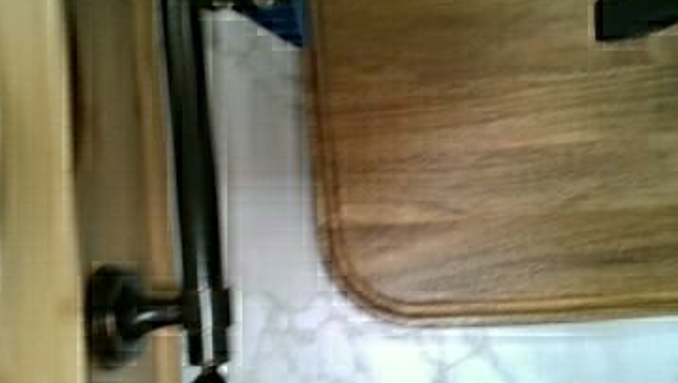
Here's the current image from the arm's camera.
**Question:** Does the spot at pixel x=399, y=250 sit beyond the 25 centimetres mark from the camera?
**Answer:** Yes.

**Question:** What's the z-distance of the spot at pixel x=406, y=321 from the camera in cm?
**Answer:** Around 34.5 centimetres.

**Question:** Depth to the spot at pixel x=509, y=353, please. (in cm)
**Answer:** Around 35.5 centimetres.

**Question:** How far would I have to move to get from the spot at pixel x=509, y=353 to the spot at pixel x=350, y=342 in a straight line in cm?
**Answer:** Around 9.8 centimetres.

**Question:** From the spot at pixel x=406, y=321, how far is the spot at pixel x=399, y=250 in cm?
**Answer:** Around 4.2 centimetres.

